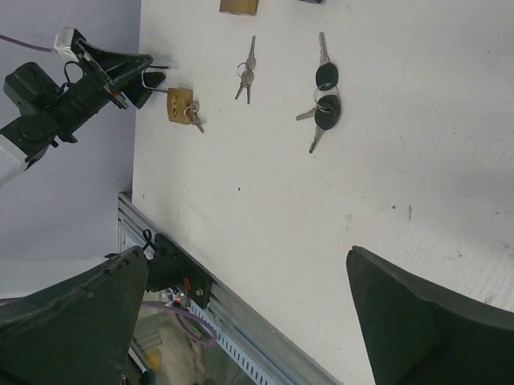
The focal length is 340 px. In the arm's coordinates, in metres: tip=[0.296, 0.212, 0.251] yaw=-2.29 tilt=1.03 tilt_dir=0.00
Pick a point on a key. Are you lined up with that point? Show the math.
Key: pixel (328, 71)
Where the gripper would land, going straight down: (440, 200)
Gap right in the image ≈ -0.121 m
Gap up in the image ≈ 0.128 m
Image right, in the arm's axes = (cos(yaw), sin(yaw)) = (cos(-2.29), sin(-2.29)) = (-0.659, -0.752)
Image up, in the arm's axes = (-sin(yaw), cos(yaw)) = (0.752, -0.659)
Move = gap right × image right + gap up × image up = -0.121 × (-0.659, -0.752) + 0.128 × (0.752, -0.659) = (0.176, 0.007) m
Goal = tip + move = (0.296, 0.212) + (0.176, 0.007) = (0.472, 0.219) m
Distance to move = √(0.176² + 0.007²) = 0.176 m
Lined up (within 0.02 m)? 0.176 ≥ 0.02, so no
